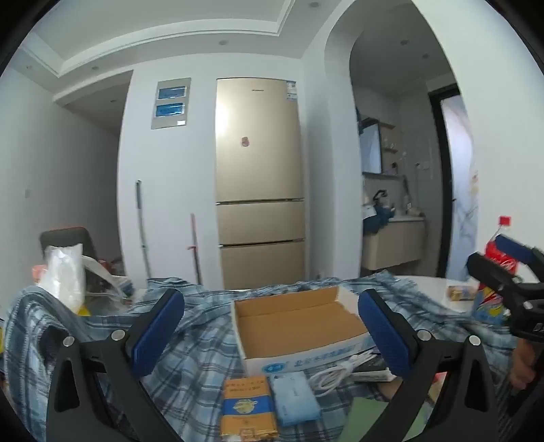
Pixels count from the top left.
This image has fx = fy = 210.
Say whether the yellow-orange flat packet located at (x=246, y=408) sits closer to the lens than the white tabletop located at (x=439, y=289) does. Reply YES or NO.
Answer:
YES
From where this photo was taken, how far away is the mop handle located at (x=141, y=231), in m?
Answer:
1.525 m
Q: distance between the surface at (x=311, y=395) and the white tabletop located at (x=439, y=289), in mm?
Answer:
492 mm
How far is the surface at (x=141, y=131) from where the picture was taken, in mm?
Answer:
1415 mm
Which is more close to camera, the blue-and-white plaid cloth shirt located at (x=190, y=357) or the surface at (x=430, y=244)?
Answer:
the blue-and-white plaid cloth shirt located at (x=190, y=357)
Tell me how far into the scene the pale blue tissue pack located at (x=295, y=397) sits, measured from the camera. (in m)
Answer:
0.170 m
